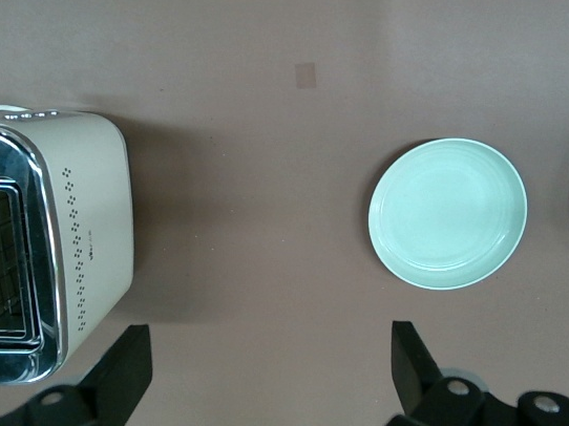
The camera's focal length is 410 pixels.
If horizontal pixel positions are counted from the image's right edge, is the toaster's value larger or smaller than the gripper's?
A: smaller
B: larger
B
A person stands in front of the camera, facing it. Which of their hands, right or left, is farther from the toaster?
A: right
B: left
B
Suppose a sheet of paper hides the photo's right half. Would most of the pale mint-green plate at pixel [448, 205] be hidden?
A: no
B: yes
B
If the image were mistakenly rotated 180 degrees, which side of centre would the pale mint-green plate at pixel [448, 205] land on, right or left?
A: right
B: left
B
